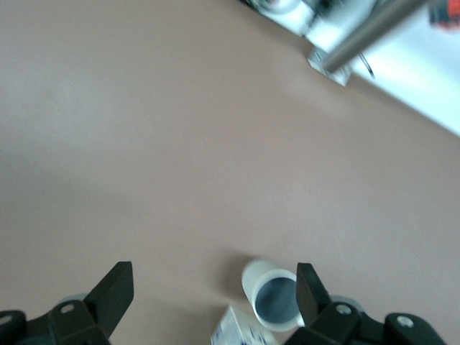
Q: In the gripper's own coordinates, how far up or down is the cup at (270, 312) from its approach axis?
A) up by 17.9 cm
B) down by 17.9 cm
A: B
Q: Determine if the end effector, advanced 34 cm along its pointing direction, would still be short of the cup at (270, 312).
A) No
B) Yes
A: A
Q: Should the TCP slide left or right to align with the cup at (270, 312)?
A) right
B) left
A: A
